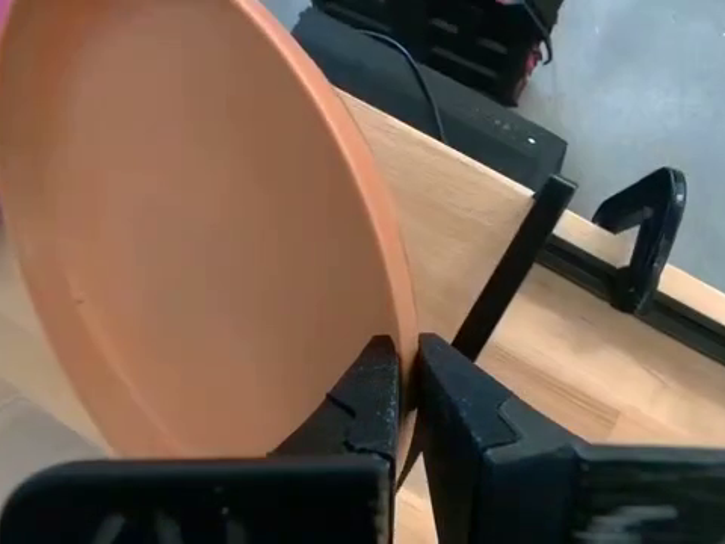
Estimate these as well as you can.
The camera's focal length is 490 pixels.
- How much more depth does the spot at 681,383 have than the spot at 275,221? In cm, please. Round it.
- 21cm
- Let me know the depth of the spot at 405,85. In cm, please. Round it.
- 73cm
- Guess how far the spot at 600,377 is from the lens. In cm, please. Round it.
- 34cm
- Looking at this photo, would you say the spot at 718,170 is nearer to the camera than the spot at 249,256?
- nope
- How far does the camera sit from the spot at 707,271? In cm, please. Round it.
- 111cm
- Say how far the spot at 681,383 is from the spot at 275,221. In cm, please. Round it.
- 33cm
